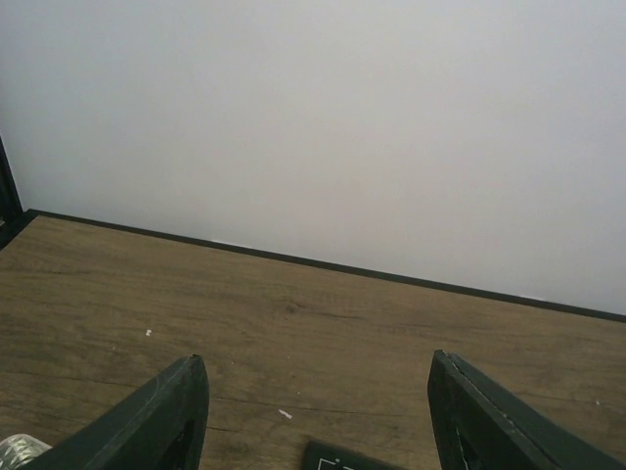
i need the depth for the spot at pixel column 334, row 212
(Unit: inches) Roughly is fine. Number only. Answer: 23
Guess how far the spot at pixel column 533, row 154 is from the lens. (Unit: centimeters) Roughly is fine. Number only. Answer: 51
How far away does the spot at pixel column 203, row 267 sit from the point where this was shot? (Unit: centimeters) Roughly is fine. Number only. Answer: 54
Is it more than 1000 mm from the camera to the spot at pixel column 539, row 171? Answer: no
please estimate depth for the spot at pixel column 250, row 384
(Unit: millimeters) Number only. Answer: 423
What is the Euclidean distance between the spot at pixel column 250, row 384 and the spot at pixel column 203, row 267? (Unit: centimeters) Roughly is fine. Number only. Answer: 19
